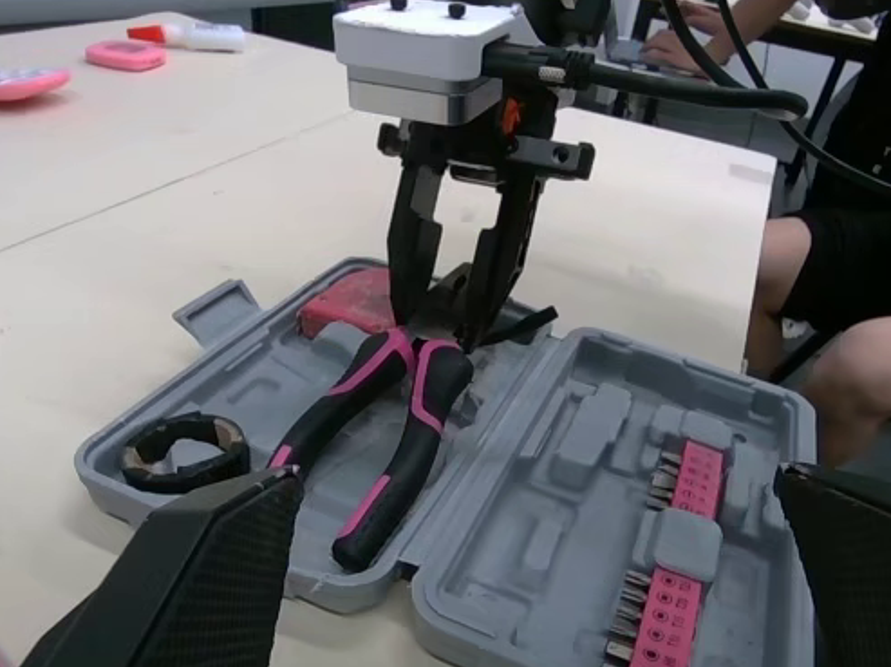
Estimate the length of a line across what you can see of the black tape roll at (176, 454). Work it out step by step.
True size ≈ 4.3 cm
Edge pixels: (121, 466), (245, 441)
Apparent size = √((245 − 121)² + (466 − 441)²) = 126 px
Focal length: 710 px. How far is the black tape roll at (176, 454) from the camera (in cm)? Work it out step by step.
Depth = focal length × true size ÷ apparent size = 710 × 4.3 ÷ 126 = 24.2 cm
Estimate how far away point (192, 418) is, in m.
0.265
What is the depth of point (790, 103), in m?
0.206
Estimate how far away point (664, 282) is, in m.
0.464
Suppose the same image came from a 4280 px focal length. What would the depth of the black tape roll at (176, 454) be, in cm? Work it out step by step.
Depth = focal length × true size ÷ apparent size = 4280 × 4.3 ÷ 126 = 146.1 cm
